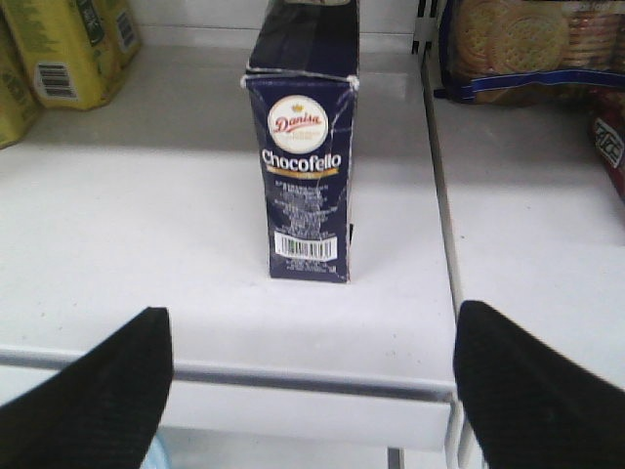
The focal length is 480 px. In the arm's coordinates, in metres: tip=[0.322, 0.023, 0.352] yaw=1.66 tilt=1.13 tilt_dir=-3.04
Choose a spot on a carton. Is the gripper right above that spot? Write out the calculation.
Carton: pixel (300, 78)
Going straight down, the gripper lands at: (312, 467)
Gap right in the picture: about -0.003 m
Gap up in the picture: about 0.098 m
Picture right, in the arm's axes = (cos(yaw), sin(yaw)) = (cos(1.66), sin(1.66)) = (-0.089, 0.996)
Picture up, in the arm's axes = (-sin(yaw), cos(yaw)) = (-0.996, -0.089)
Move = gap right * picture right + gap up * picture up = -0.003 * (-0.089, 0.996) + 0.098 * (-0.996, -0.089) = (-0.097, -0.012) m
Target = tip + move = (0.322, 0.023) + (-0.097, -0.012) = (0.225, 0.011) m
Distance to move = sqrt((-0.097)^2 + (-0.012)^2) = 0.098 m
Lined up (within 0.02 m)? 0.098 >= 0.02, so no
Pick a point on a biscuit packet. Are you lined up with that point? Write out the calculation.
Biscuit packet: pixel (63, 43)
Going straight down, the gripper lands at: (312, 467)
Gap right in the picture: about -0.177 m
Gap up in the picture: about 0.274 m
Picture right, in the arm's axes = (cos(yaw), sin(yaw)) = (cos(1.66), sin(1.66)) = (-0.089, 0.996)
Picture up, in the arm's axes = (-sin(yaw), cos(yaw)) = (-0.996, -0.089)
Move = gap right * picture right + gap up * picture up = -0.177 * (-0.089, 0.996) + 0.274 * (-0.996, -0.089) = (-0.257, -0.201) m
Target = tip + move = (0.322, 0.023) + (-0.257, -0.201) = (0.065, -0.178) m
Distance to move = sqrt((-0.257)^2 + (-0.201)^2) = 0.326 m
Lined up (within 0.02 m)? 0.326 >= 0.02, so no
